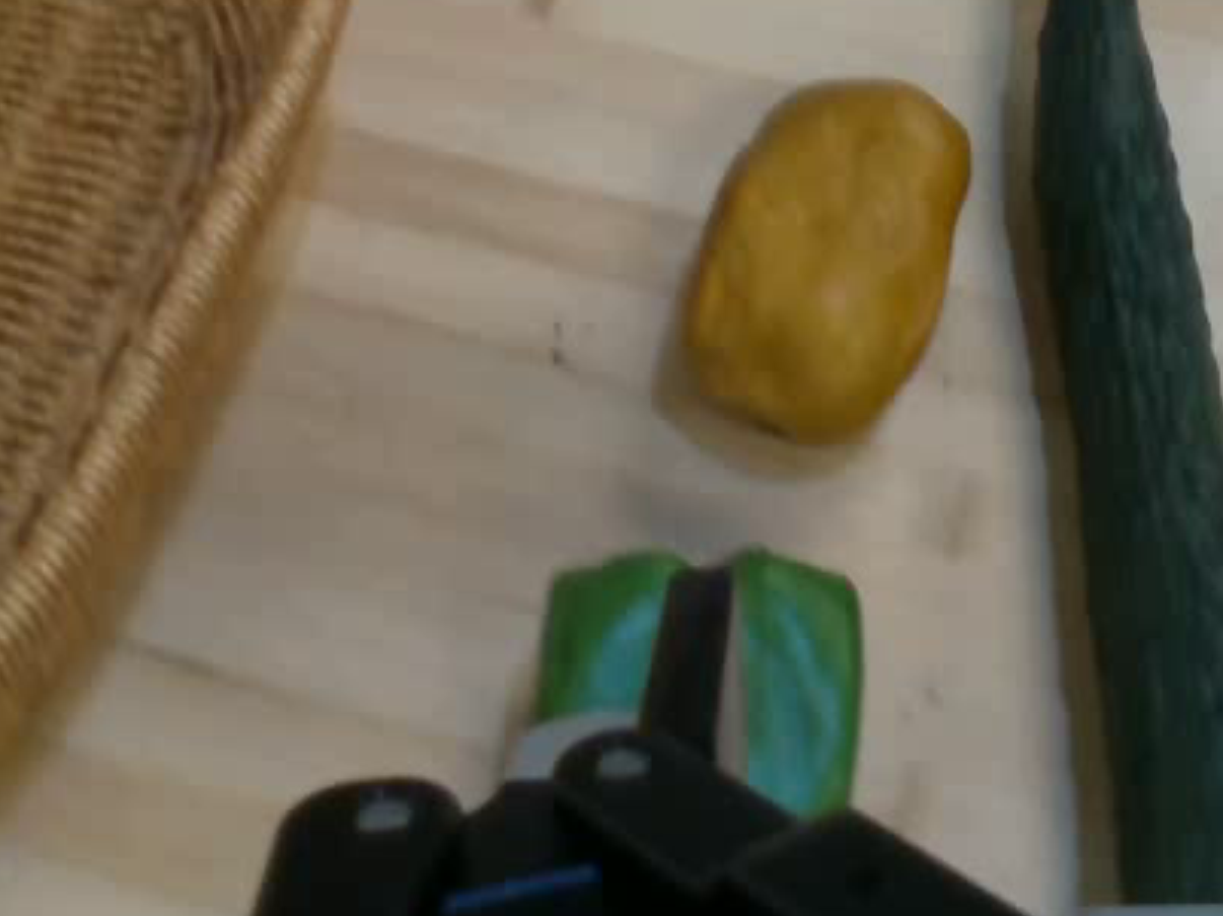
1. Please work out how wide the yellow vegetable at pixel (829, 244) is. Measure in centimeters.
5.4 cm
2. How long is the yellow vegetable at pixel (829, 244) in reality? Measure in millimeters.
85 mm
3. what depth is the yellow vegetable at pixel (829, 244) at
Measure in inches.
16.0 in
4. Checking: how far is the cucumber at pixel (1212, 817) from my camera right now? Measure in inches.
14.1 in
